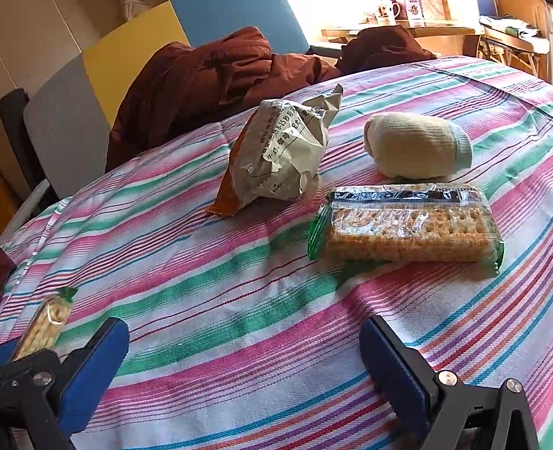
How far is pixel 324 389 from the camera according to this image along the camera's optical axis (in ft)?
0.31

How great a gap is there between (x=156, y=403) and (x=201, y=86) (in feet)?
1.18

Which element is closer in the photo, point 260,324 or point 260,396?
point 260,396

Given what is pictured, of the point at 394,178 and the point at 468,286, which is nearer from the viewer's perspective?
the point at 468,286

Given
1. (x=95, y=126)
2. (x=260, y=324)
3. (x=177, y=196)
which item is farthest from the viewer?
(x=95, y=126)

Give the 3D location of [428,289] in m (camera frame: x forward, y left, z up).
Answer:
(0.114, -0.073, -0.029)

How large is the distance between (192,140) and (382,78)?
0.948 feet

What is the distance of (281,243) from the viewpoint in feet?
0.55

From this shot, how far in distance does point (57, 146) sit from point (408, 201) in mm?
1141

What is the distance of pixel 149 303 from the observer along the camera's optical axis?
15.9 cm

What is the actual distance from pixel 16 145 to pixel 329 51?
1.30 meters

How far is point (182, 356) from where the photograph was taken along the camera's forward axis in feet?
0.41

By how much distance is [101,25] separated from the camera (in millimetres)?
775

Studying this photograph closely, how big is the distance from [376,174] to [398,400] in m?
0.16

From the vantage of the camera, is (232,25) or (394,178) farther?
(232,25)

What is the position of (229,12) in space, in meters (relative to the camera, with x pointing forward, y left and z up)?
(0.719, 0.129, 0.713)

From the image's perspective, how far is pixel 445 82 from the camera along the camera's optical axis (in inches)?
11.79

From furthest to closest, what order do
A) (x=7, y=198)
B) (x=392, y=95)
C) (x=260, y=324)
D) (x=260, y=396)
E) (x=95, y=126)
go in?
(x=7, y=198)
(x=95, y=126)
(x=392, y=95)
(x=260, y=324)
(x=260, y=396)

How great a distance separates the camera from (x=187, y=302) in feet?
0.50

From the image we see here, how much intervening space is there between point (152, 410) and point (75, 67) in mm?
1109

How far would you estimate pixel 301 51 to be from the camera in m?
0.82

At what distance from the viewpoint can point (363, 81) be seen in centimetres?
35.6

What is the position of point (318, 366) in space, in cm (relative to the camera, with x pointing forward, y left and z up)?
(10.4, -1.9, -5.8)
